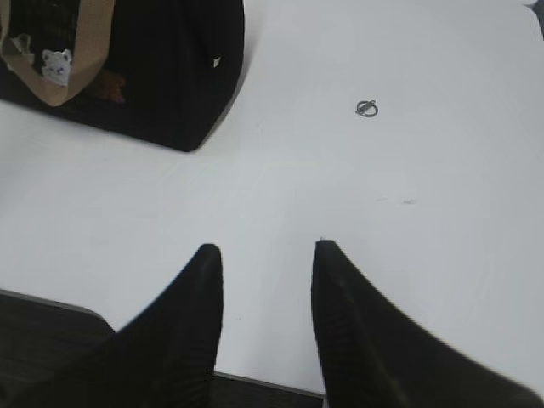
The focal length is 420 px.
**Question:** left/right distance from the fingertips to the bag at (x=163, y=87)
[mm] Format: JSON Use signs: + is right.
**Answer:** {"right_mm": -87}

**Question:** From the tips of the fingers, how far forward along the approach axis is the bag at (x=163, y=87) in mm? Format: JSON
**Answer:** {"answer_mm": 271}

